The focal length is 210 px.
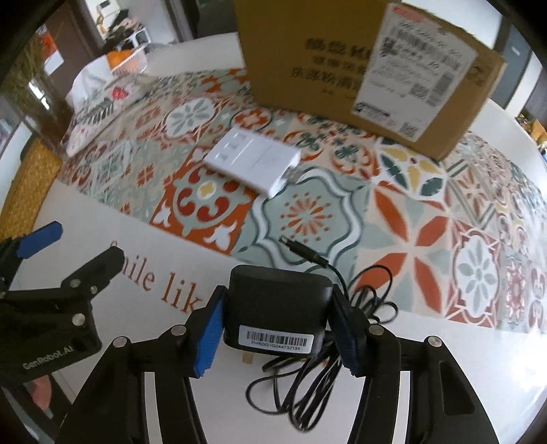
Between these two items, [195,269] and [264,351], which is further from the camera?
[195,269]

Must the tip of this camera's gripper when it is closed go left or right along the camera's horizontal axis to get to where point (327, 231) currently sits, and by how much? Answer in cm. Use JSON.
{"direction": "right", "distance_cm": 3.8}

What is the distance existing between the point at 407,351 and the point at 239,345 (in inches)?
3.15

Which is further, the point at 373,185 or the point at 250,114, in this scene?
the point at 250,114

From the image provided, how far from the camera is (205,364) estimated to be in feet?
0.23

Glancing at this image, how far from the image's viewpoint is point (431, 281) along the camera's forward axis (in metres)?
0.14

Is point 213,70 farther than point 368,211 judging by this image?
Yes

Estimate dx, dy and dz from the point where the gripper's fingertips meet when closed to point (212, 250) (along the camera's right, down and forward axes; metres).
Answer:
(-0.052, -0.025, 0.034)

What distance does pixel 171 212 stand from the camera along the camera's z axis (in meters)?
0.18

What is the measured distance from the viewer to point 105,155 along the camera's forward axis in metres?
0.23

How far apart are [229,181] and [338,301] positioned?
0.462ft

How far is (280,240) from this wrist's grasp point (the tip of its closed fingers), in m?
0.05

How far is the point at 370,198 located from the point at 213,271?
143mm

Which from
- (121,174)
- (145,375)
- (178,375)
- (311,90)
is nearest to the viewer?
(178,375)

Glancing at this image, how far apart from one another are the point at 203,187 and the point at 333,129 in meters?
0.15

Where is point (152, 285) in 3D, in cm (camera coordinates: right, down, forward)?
(-10.8, 4.4, 15.7)

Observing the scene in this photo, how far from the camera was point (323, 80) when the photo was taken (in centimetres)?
15.6

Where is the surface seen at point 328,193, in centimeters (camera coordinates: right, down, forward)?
(4.3, -3.6, 17.2)

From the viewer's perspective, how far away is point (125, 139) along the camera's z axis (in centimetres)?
23.8

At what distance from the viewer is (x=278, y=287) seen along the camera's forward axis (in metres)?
0.10

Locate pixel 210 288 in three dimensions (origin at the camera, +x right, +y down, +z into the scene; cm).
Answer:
(-5.1, 4.1, 15.3)

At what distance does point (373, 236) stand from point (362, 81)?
13.9 cm

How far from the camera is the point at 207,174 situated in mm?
191

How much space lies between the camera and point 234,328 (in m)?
0.10

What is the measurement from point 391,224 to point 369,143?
92mm

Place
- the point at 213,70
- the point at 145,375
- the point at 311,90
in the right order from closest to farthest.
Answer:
1. the point at 145,375
2. the point at 311,90
3. the point at 213,70

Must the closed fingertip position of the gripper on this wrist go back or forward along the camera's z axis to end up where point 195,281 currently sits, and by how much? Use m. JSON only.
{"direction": "forward", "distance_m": 0.026}
